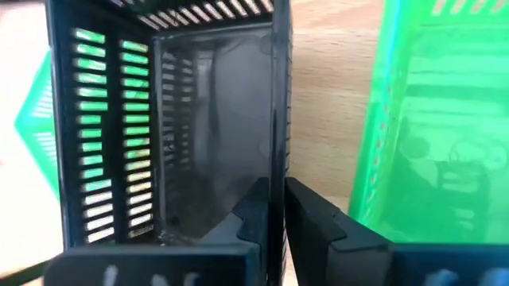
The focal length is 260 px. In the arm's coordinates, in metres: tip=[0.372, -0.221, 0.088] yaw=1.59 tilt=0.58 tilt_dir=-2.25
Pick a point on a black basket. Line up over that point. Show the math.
Black basket: at (200, 119)
Where the gripper would land: (308, 174)
Offset right in the image: about -0.058 m
Offset up in the image: about 0.032 m
Image right, in the arm's axes = (cos(yaw), sin(yaw)) = (cos(1.59), sin(1.59)) = (-0.019, 1.000)
Image up, in the arm's axes = (-sin(yaw), cos(yaw)) = (-1.000, -0.019)
Move = offset right * image right + offset up * image up = -0.058 * (-0.019, 1.000) + 0.032 * (-1.000, -0.019) = (-0.031, -0.059) m
New position = tip + move = (0.372, -0.221) + (-0.031, -0.059) = (0.341, -0.280) m
Length of the move = sqrt((-0.031)^2 + (-0.059)^2) = 0.067 m
Lined up already (within 0.02 m)? 0.067 >= 0.02, so no
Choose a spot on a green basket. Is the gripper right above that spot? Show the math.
Green basket: at (429, 119)
Where the gripper would land: (308, 174)
Offset right in the image: about 0.061 m
Offset up in the image: about 0.030 m
Image right, in the arm's axes = (cos(yaw), sin(yaw)) = (cos(1.59), sin(1.59)) = (-0.019, 1.000)
Image up, in the arm's axes = (-sin(yaw), cos(yaw)) = (-1.000, -0.019)
Move = offset right * image right + offset up * image up = 0.061 * (-0.019, 1.000) + 0.030 * (-1.000, -0.019) = (-0.031, 0.060) m
New position = tip + move = (0.372, -0.221) + (-0.031, 0.060) = (0.341, -0.161) m
Length of the move = sqrt((-0.031)^2 + 0.060^2) = 0.068 m
Lined up (within 0.02 m)? 0.068 >= 0.02, so no
